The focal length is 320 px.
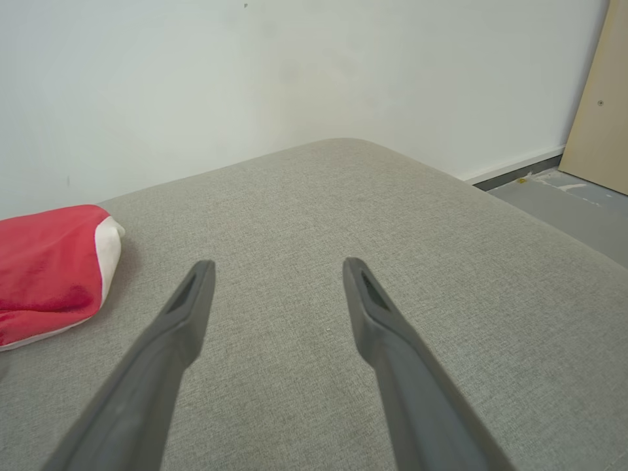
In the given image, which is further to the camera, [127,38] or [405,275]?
[127,38]

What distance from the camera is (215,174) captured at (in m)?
0.451

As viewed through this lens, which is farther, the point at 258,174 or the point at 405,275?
the point at 258,174

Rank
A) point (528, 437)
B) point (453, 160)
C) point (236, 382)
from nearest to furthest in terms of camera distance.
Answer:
point (528, 437) < point (236, 382) < point (453, 160)

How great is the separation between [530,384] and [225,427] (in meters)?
0.163

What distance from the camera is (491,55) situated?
747mm

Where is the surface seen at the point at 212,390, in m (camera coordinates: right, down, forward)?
(-0.059, 0.090, 0.177)

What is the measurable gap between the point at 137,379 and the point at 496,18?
0.911 m

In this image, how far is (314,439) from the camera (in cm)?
15.5

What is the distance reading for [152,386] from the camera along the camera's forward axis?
0.063m

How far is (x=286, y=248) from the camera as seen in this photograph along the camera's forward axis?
0.276 m

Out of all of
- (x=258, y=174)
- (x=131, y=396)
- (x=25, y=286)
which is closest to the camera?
(x=131, y=396)

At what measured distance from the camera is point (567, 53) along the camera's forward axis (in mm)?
826

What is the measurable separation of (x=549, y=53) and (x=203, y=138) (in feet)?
2.708

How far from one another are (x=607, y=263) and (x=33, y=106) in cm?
72.7

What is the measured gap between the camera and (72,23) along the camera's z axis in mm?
456

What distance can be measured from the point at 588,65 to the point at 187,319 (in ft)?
3.849

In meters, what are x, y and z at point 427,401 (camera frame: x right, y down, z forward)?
(0.023, 0.033, 0.063)

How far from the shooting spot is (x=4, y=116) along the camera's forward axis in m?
0.464

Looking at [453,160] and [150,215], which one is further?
[453,160]

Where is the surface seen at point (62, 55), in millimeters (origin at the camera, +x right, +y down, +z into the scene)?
(-379, -273, 466)

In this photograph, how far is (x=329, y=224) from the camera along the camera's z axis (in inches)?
11.83

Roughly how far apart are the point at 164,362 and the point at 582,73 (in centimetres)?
117.2
